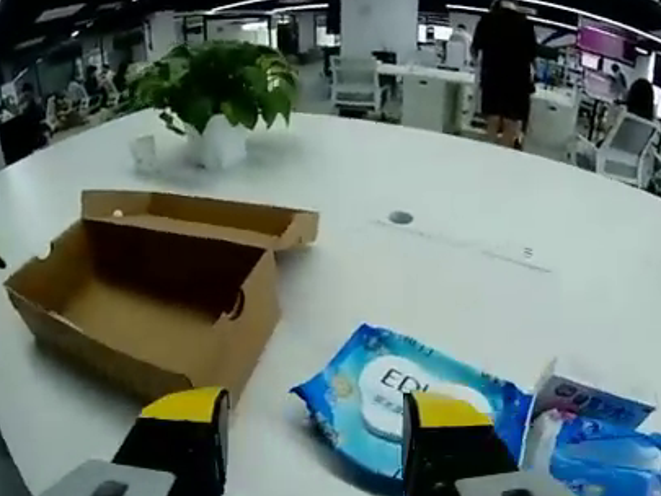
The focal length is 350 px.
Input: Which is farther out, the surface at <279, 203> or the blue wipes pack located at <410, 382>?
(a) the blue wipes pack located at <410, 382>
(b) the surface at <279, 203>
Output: (b) the surface at <279, 203>
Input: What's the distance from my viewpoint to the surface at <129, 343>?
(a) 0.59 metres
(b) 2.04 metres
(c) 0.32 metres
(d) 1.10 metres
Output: (c) 0.32 metres
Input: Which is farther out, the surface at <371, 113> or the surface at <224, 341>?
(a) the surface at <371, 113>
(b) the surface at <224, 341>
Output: (a) the surface at <371, 113>
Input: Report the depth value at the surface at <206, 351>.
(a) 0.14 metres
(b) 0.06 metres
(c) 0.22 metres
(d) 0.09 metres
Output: (c) 0.22 metres
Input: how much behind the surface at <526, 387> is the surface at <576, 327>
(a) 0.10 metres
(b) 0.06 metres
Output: (b) 0.06 metres
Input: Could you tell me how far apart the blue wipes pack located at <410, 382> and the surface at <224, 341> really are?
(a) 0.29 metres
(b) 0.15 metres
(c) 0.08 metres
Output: (b) 0.15 metres
